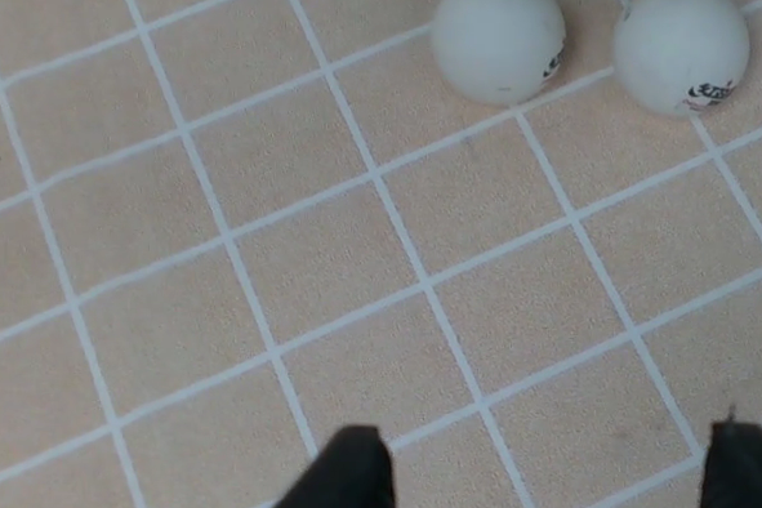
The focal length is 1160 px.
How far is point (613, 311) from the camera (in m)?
0.335
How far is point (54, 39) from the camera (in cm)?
37.5
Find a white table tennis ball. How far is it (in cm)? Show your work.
Pixel: (499, 25)
Edge pixels: (431, 38), (564, 38)
Span in the image = 564 - 431 = 133 px
True span: about 3.9 cm
Distance from the camera = focal length * true span / span in the image = 1160 * 3.9 / 133 = 34.0 cm
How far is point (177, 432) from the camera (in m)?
0.327
